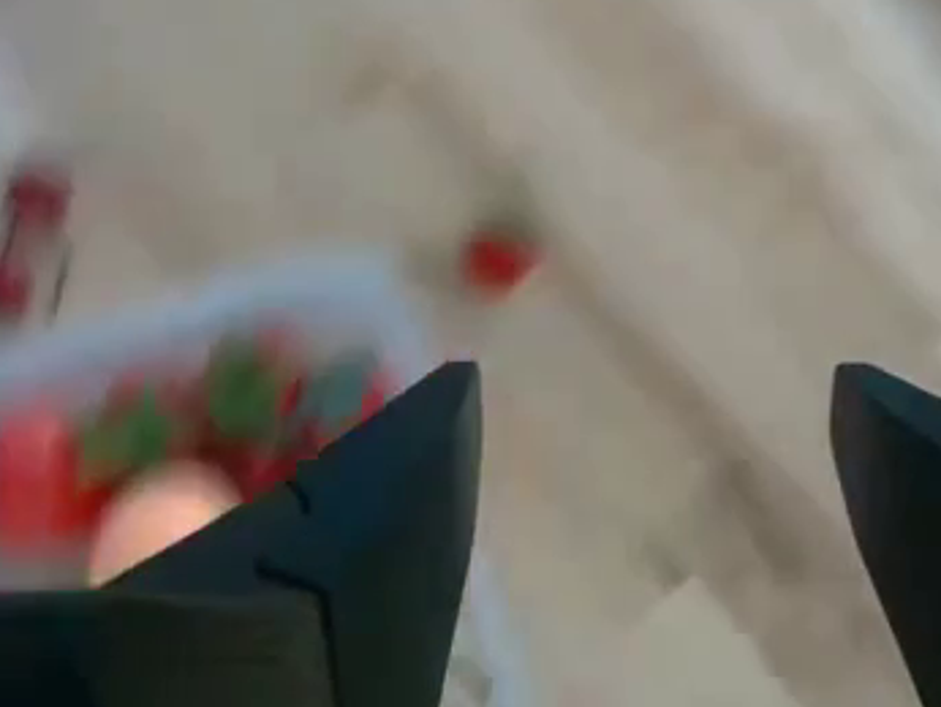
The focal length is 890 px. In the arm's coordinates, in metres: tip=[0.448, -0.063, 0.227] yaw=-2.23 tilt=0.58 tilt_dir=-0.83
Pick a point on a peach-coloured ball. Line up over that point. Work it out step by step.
Peach-coloured ball: pixel (180, 496)
Going straight down, the gripper lands at: (553, 428)
Offset right in the picture ~ -0.118 m
Offset up in the picture ~ -0.023 m
Picture right, in the arm's axes = (cos(yaw), sin(yaw)) = (cos(-2.23), sin(-2.23)) = (-0.612, -0.790)
Picture up, in the arm's axes = (-sin(yaw), cos(yaw)) = (0.790, -0.612)
Move = offset right * picture right + offset up * picture up = -0.118 * (-0.612, -0.790) + (-0.023) * (0.790, -0.612) = (0.054, 0.107) m
New position = tip + move = (0.448, -0.063) + (0.054, 0.107) = (0.502, 0.044) m
Length of the move = sqrt(0.054**2 + 0.107**2) = 0.120 m
Lined up already (within 0.02 m)? 0.120 >= 0.02, so no
